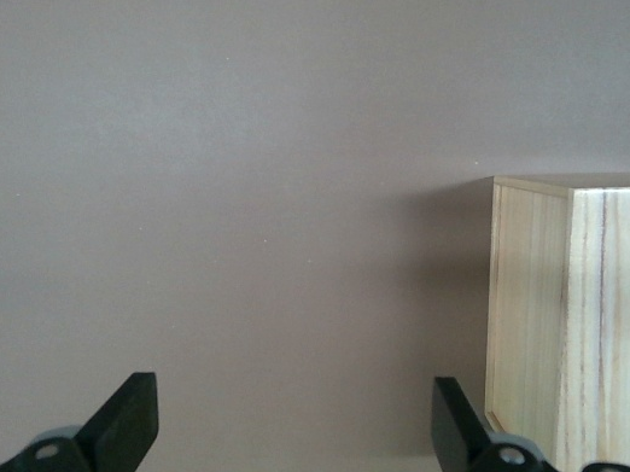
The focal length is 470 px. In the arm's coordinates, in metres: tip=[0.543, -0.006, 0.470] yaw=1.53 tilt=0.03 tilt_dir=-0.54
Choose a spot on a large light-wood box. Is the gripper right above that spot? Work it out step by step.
Large light-wood box: at (599, 331)
Going straight down, the gripper lands at: (323, 231)
Gap right in the picture ≈ 0.261 m
Gap up in the picture ≈ -0.072 m
Picture right, in the arm's axes = (cos(yaw), sin(yaw)) = (cos(1.53), sin(1.53)) = (0.041, 0.999)
Picture up, in the arm's axes = (-sin(yaw), cos(yaw)) = (-0.999, 0.041)
Move = gap right · picture right + gap up · picture up = 0.261 · (0.041, 0.999) + (-0.072) · (-0.999, 0.041) = (0.083, 0.258) m
Target = tip + move = (0.543, -0.006) + (0.083, 0.258) = (0.626, 0.252) m
Distance to move = √(0.083² + 0.258²) = 0.271 m
Lined up (within 0.02 m)? 0.271 ≥ 0.02, so no
